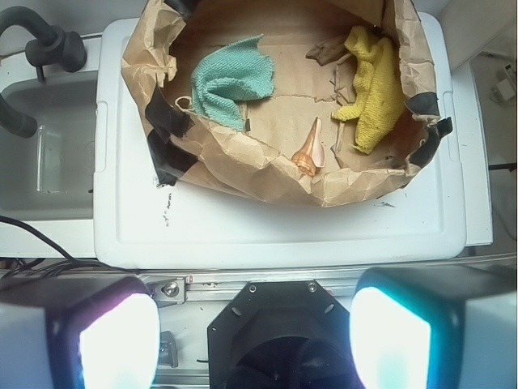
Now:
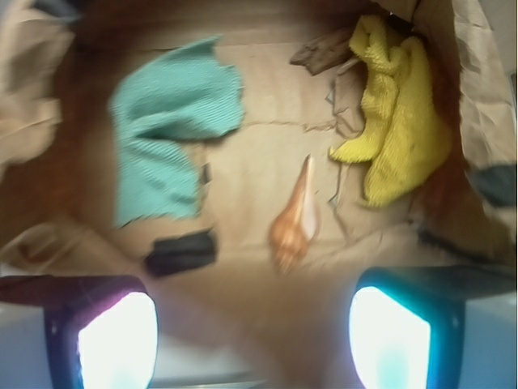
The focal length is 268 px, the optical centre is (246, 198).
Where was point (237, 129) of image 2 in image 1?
[270, 97]
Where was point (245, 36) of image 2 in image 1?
[277, 39]
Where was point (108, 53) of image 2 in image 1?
[187, 46]
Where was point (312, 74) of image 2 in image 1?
[321, 65]
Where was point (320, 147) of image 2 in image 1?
[325, 112]
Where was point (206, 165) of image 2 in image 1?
[248, 120]
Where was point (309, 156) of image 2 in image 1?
[318, 117]
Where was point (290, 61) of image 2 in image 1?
[306, 56]
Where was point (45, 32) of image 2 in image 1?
[172, 19]
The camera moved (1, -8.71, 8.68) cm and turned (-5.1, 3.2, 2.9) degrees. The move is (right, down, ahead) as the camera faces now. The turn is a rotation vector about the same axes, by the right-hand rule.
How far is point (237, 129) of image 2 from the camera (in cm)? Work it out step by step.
In image 1: (270, 97)
Lens distortion: small
Without the rotation = (270, 97) rotated by (5.1, -3.2, -2.9) degrees = (250, 68)
Shift in y = 68 - 129 = -61 px
Pixels from centre = 68 - 198 = -130 px
Depth = (focal length * move down - pixels from centre * move ahead) / shift = (268 * (-8.71) - (-130) * 8.68) / (-61) = (-2334.28 - (-1128.4)) / (-61) = -1205.88 / (-61) = 19.8 cm
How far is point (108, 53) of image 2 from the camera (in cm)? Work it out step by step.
In image 1: (187, 46)
Lens distortion: too large to triangulate
Depth: about 19.0 cm
